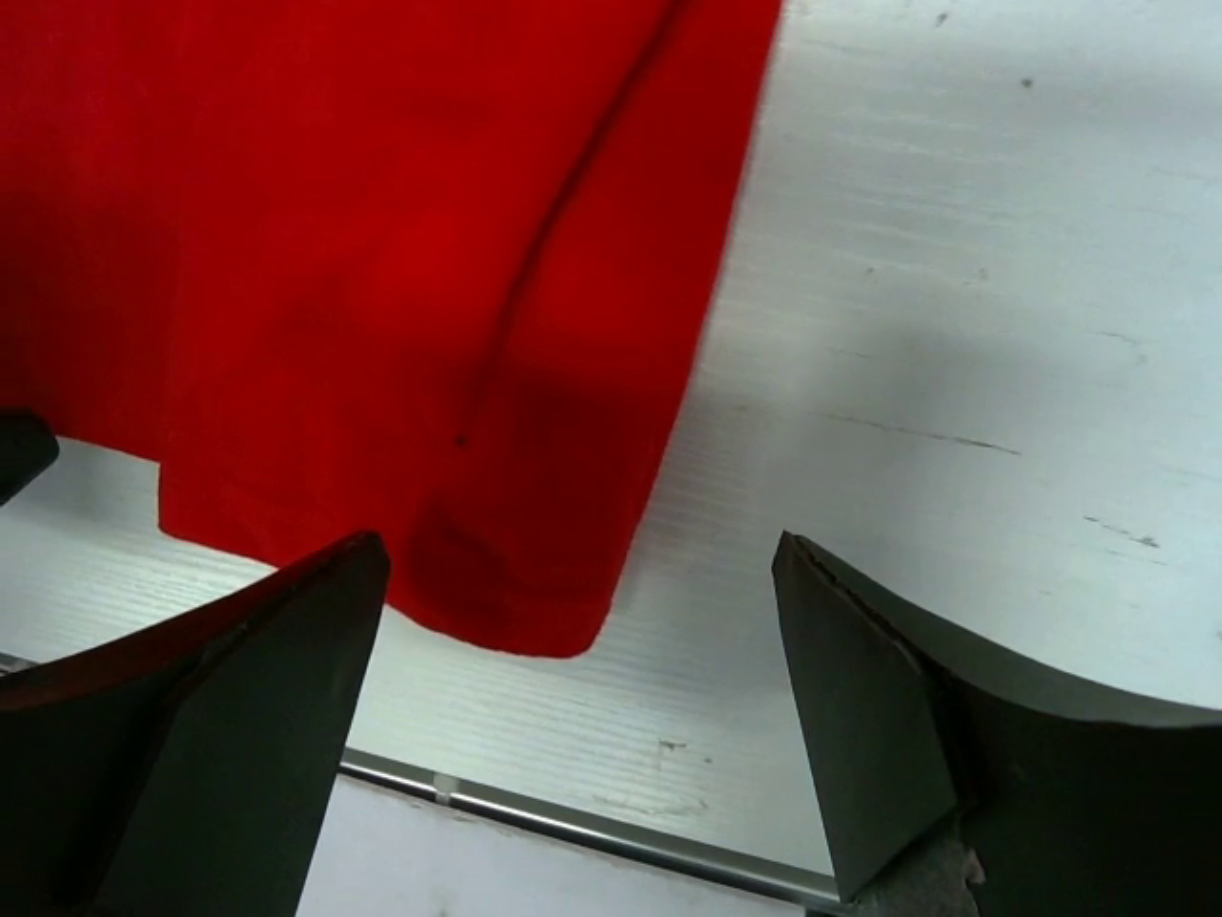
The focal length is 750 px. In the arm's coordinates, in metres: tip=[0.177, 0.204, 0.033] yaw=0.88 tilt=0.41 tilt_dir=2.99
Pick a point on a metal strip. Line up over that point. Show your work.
Metal strip: at (573, 828)
Going straight down, the gripper lands at: (601, 503)
Error right in the picture ≈ -0.012 m
Error up in the picture ≈ -0.135 m
Picture right, in the arm's axes = (cos(yaw), sin(yaw)) = (cos(0.88), sin(0.88)) = (0.637, 0.771)
Picture up, in the arm's axes = (-sin(yaw), cos(yaw)) = (-0.771, 0.637)
Move = error right × picture right + error up × picture up = -0.012 × (0.637, 0.771) + (-0.135) × (-0.771, 0.637) = (0.096, -0.095) m
Goal = tip + move = (0.177, 0.204) + (0.096, -0.095) = (0.273, 0.109) m
Distance to move = √(0.096² + (-0.095)²) = 0.135 m
Lined up to begin with (within 0.02 m)? 0.135 ≥ 0.02, so no
